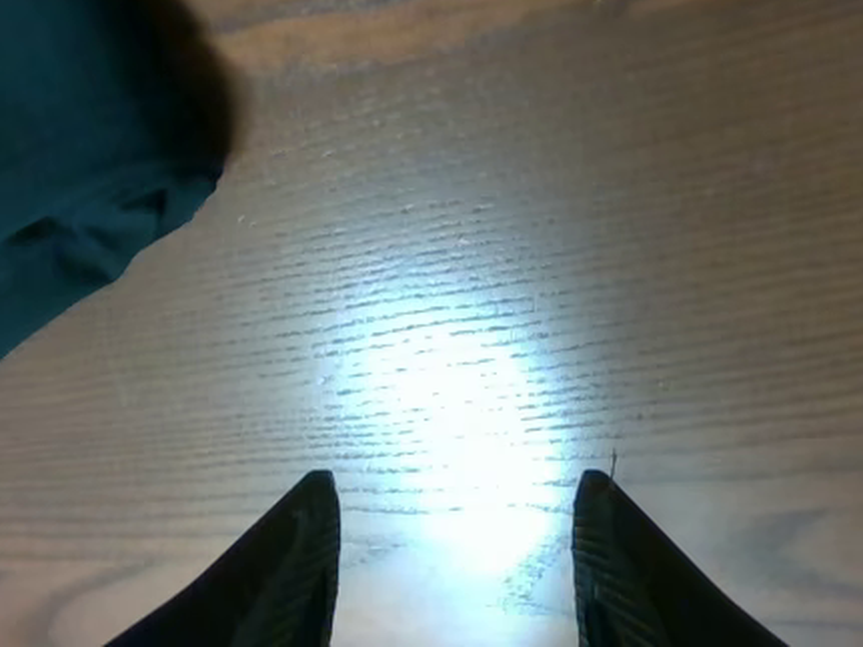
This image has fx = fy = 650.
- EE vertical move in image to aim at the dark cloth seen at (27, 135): up
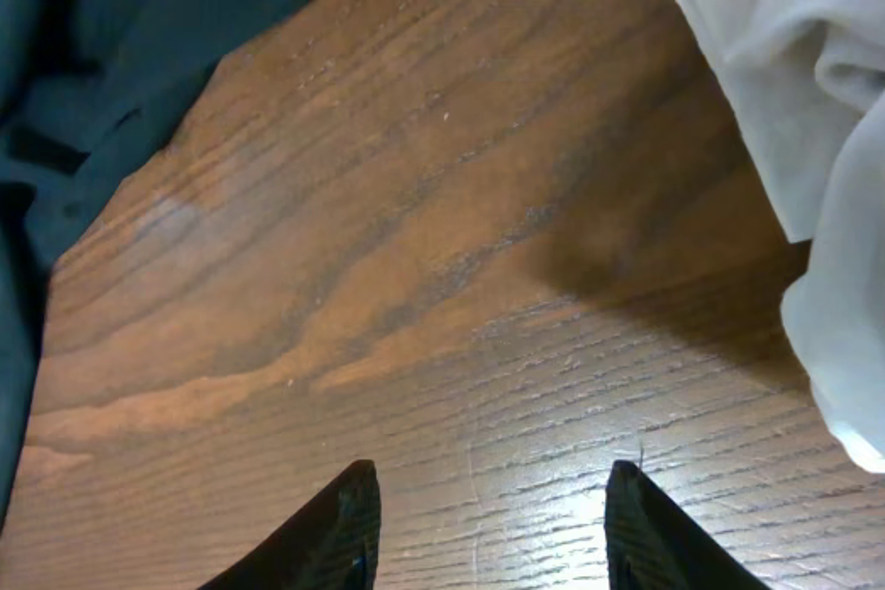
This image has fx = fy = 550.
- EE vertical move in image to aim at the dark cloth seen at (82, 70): up
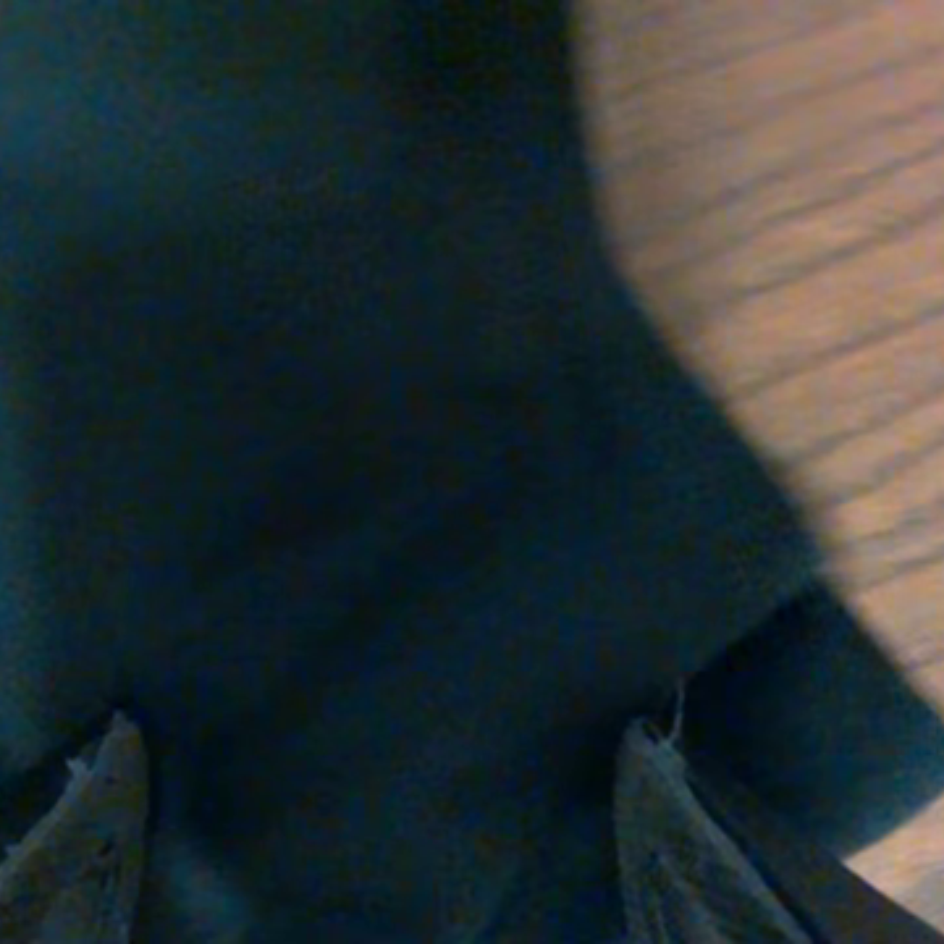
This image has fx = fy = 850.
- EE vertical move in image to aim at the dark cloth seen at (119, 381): up
